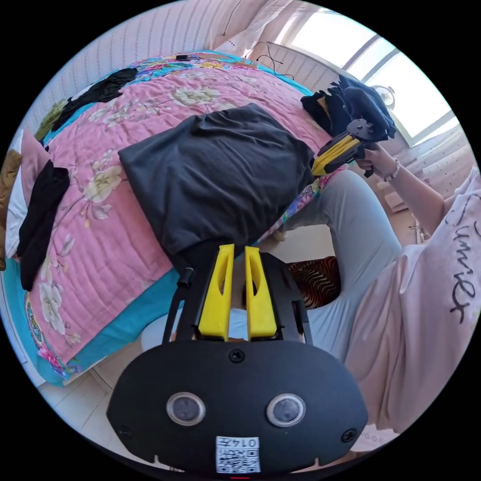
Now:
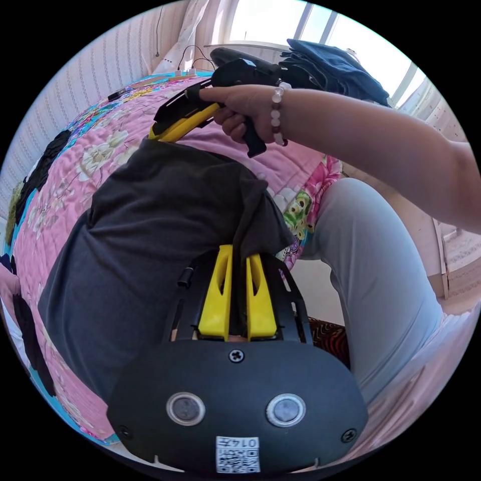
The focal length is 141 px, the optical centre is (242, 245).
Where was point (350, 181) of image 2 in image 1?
[352, 174]
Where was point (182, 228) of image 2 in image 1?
[271, 150]
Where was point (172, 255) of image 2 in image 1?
[265, 157]
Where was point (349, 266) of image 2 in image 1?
[340, 211]
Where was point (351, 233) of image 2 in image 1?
[343, 194]
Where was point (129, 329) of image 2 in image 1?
[232, 176]
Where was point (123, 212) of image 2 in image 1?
[239, 131]
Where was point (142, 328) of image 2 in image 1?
[241, 178]
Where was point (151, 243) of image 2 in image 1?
[255, 148]
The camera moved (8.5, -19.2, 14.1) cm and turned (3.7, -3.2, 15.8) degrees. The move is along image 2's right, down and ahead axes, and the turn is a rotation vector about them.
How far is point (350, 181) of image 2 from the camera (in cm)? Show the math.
Match in image 1: (352, 174)
Lens distortion: too large to triangulate
Depth ≈ 22.0 cm
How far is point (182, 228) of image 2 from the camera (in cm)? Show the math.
Match in image 1: (271, 150)
Lens distortion: too large to triangulate
Depth ≈ 14.1 cm
